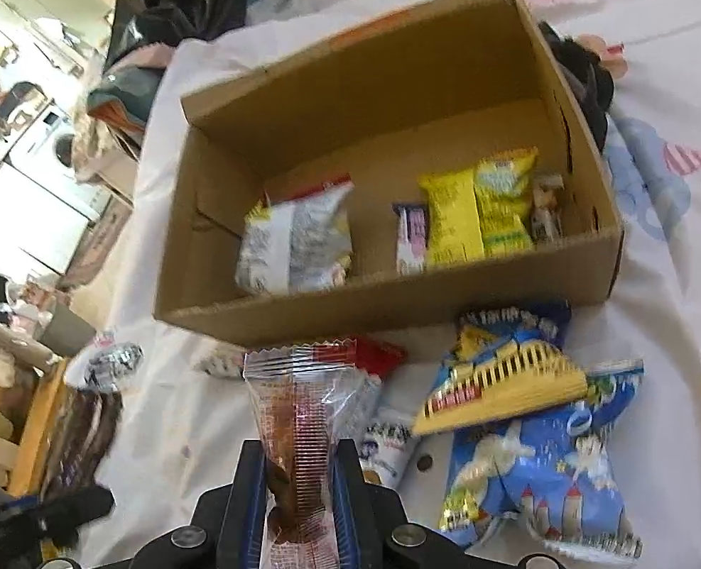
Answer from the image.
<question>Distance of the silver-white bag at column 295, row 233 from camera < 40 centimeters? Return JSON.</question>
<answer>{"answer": true}</answer>
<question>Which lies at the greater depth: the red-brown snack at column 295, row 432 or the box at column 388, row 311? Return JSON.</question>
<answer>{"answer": "box"}</answer>
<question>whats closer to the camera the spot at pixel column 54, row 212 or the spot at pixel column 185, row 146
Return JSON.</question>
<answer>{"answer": "spot at pixel column 185, row 146"}</answer>
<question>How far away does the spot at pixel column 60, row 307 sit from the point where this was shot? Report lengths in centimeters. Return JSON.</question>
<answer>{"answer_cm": 152.9}</answer>
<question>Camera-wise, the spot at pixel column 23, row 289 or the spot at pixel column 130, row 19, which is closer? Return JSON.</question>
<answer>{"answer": "spot at pixel column 130, row 19"}</answer>
